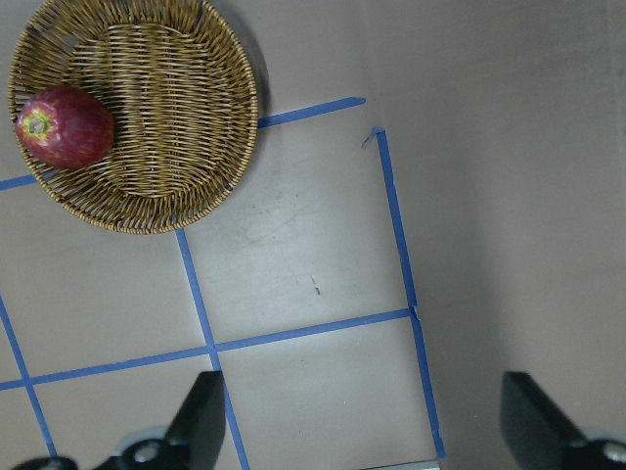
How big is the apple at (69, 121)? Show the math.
Actual size ≈ 7.6 cm
Edges: (49, 163), (84, 91)
Size in the image = sqrt((84 - 49)^2 + (163 - 91)^2) = 80 px
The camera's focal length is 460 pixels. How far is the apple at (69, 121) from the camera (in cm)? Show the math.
Depth = focal length * actual size / size in the image = 460 * 7.6 / 80 = 43.7 cm
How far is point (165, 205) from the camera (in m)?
0.487
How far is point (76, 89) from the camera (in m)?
0.435
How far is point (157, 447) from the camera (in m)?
0.104
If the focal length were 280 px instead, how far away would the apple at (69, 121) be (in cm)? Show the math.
Depth = focal length * actual size / size in the image = 280 * 7.6 / 80 = 26.6 cm
